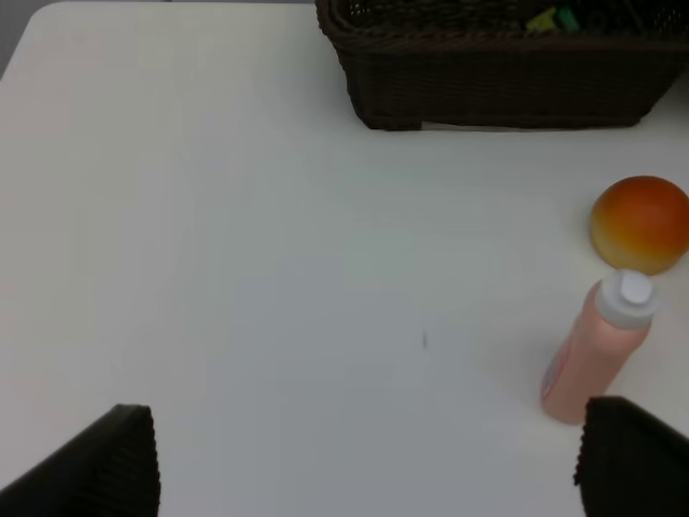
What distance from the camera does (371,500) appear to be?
0.36m

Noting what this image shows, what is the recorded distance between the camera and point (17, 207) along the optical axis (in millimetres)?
489

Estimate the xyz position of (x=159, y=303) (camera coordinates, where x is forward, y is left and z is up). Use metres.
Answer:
(0.438, 0.122, -0.033)

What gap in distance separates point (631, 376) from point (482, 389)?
94 mm

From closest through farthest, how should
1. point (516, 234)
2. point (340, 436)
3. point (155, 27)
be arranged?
point (340, 436)
point (516, 234)
point (155, 27)

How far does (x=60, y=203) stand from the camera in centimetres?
49.2

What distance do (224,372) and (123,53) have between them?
1.165 ft

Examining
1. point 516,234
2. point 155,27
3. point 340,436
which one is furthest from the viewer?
point 155,27

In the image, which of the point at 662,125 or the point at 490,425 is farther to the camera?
the point at 662,125

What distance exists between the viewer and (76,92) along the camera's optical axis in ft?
1.88

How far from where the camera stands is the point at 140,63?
1.977 ft

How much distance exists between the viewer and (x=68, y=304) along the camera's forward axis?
1.430ft

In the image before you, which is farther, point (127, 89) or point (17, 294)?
point (127, 89)

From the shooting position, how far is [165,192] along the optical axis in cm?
50.1

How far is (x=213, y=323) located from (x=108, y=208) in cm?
13.5

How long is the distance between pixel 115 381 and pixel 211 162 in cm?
19.7

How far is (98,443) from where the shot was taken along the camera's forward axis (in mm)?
95

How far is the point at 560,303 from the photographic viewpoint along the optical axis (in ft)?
1.46

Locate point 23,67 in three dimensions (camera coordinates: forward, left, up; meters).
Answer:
(0.596, 0.288, 0.168)

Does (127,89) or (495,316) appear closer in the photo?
(495,316)

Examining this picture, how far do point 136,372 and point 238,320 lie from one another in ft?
0.23

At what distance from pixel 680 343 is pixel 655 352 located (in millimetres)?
21

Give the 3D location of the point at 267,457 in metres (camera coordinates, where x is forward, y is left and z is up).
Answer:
(0.372, 0.043, -0.115)
